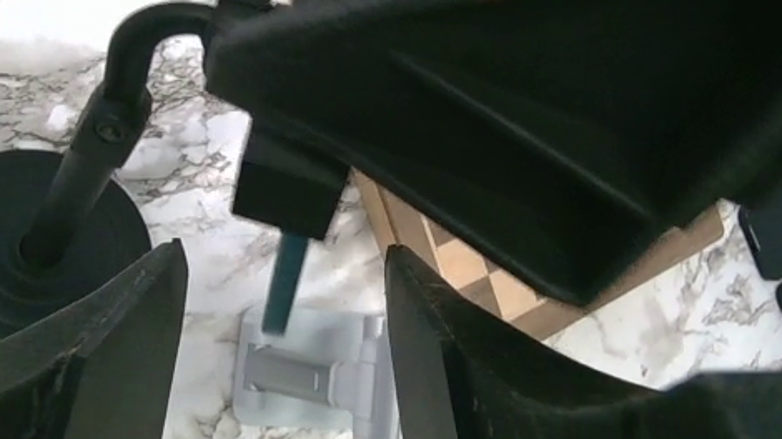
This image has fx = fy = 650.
Fill the blank with left or right so the sentence is correct for the camera view: 'The gripper is not to the ___ of the stem at pixel 82,163.' left
Is the stem at pixel 82,163 inside a full-height crop that spans from the image's left edge to the gripper? yes
